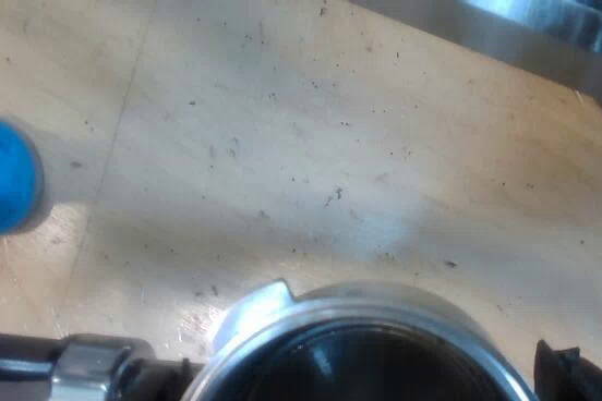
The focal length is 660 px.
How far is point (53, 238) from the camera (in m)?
0.282
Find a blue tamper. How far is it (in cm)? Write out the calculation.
Pixel: (14, 174)
Edge pixels: (20, 135), (20, 225)
Size in pixels = 225 - 135 = 90 px
Real size ≈ 3.6 cm
Distance from the camera = focal length · real size / size in pixels = 660 · 3.6 / 90 = 26.4 cm
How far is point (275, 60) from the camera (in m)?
0.260
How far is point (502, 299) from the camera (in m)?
0.256
